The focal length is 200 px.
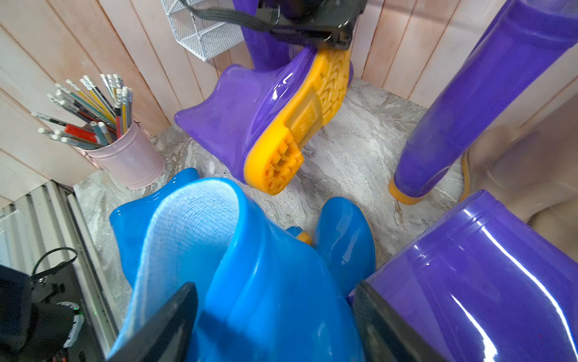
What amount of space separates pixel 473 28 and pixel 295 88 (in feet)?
1.441

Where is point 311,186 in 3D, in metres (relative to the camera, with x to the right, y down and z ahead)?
(0.067, 0.014, 0.396)

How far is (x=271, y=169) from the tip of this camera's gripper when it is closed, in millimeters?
129

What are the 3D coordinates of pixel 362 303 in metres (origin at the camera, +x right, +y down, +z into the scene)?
(0.034, 0.047, 0.081)

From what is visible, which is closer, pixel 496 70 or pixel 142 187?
pixel 496 70

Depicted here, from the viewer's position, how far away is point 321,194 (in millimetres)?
386

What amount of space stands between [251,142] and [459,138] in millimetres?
239

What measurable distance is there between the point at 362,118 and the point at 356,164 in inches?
5.36

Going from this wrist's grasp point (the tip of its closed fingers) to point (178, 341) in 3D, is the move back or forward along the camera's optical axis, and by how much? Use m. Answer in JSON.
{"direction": "back", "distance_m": 0.021}

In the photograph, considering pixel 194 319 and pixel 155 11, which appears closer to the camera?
pixel 194 319

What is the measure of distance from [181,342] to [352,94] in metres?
0.581

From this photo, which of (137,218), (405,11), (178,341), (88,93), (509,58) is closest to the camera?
(178,341)

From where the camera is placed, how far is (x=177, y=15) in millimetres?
416

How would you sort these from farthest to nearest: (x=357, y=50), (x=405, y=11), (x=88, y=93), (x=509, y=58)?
1. (x=357, y=50)
2. (x=405, y=11)
3. (x=88, y=93)
4. (x=509, y=58)

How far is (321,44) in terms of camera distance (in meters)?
0.195

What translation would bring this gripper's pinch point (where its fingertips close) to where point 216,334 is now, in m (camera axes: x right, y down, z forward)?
(-0.025, 0.006, -0.016)

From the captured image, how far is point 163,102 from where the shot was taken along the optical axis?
519 millimetres

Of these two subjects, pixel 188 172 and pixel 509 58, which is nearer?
pixel 509 58

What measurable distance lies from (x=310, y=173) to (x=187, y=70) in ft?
1.317

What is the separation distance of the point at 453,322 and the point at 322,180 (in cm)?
26.9

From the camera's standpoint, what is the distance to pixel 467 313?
154 mm

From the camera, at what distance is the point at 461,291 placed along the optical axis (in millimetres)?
157

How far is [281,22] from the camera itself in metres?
0.199

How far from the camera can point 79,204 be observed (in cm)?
42.1

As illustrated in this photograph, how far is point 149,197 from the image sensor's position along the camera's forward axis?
0.373 metres

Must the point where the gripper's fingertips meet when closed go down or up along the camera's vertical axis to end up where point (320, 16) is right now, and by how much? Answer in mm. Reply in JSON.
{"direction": "up", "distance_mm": 182}

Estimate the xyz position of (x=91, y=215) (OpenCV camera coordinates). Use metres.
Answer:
(-0.368, 0.069, 0.400)
